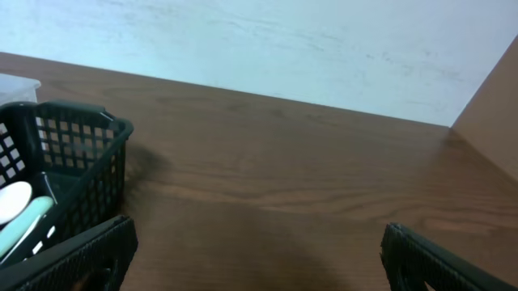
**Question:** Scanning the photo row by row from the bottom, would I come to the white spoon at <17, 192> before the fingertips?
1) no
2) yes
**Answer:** 1

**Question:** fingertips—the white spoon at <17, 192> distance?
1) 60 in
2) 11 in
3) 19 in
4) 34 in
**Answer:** 2

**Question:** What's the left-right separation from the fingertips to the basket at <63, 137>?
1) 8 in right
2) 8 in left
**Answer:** 2

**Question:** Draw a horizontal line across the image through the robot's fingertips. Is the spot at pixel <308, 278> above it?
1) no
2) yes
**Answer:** 1

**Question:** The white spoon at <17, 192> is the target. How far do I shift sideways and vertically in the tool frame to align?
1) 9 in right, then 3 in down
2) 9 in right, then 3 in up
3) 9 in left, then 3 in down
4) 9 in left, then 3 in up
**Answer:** 3

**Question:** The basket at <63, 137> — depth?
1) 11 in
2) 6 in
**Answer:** 1

